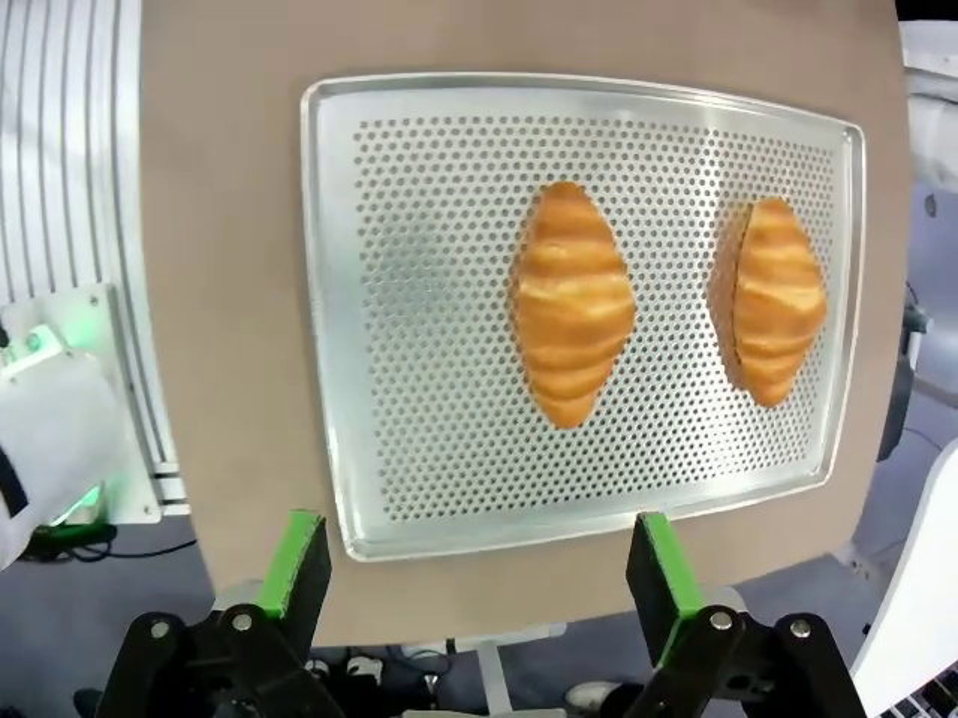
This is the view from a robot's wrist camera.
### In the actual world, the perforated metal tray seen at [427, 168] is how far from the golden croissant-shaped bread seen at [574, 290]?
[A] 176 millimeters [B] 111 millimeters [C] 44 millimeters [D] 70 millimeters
[B]

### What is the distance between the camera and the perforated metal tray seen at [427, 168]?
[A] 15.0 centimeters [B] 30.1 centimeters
[B]

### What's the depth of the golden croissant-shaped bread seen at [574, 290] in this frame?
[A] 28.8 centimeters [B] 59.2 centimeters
[A]

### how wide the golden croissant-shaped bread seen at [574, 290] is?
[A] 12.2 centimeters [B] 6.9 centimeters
[B]

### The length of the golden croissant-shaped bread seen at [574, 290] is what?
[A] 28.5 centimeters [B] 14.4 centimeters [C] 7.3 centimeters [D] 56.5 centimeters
[B]

